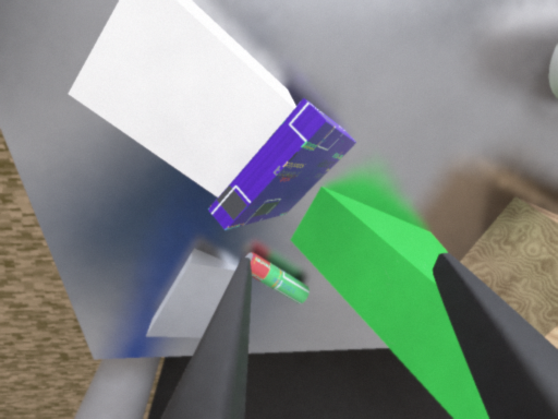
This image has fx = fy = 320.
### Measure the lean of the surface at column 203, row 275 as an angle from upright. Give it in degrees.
71°

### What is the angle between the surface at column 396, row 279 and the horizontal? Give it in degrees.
54°

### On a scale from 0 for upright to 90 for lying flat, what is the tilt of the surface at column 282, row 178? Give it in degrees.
35°

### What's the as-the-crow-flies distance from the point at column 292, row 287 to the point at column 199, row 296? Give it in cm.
8.3 centimetres

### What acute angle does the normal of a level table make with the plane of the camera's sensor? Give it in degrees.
61°

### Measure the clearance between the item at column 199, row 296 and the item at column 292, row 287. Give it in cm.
0.7 centimetres

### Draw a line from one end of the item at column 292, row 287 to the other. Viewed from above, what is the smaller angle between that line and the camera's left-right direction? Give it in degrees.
40°

